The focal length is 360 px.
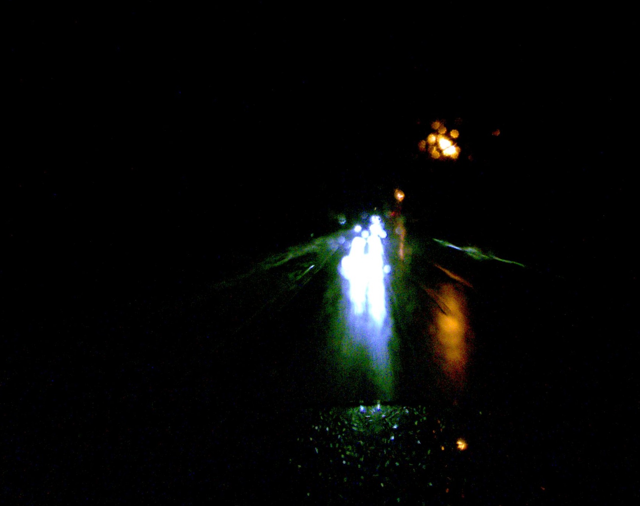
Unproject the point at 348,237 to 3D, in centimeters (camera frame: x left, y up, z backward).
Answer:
(-247, 128, -3077)

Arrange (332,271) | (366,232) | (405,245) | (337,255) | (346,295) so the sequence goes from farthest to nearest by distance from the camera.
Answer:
(366,232) > (405,245) > (337,255) > (332,271) > (346,295)

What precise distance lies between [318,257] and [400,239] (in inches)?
424

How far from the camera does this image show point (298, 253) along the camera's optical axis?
18733 millimetres

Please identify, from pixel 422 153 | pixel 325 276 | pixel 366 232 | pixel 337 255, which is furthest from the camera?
pixel 422 153

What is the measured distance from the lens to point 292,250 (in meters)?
20.9

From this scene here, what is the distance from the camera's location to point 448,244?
1977 cm

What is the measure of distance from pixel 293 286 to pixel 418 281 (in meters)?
3.29

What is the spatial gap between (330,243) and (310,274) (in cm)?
1250

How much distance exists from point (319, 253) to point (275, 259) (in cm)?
316

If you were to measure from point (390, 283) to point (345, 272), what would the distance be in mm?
2649

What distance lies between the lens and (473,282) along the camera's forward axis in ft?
28.7

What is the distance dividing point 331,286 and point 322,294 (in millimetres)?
972

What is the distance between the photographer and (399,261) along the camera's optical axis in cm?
1386

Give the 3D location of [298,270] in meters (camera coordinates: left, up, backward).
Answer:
(0.74, -0.58, -12.37)

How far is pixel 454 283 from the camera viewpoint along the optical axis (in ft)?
28.9

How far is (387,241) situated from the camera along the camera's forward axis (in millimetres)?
25197

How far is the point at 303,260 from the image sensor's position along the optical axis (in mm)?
16061

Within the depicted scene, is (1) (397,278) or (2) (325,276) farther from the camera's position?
(2) (325,276)

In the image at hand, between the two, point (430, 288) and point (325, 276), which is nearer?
point (430, 288)

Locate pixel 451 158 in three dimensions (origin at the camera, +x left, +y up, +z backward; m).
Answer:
(-11.09, 7.94, -28.70)

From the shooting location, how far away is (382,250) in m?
18.4

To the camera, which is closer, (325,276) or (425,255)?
(325,276)
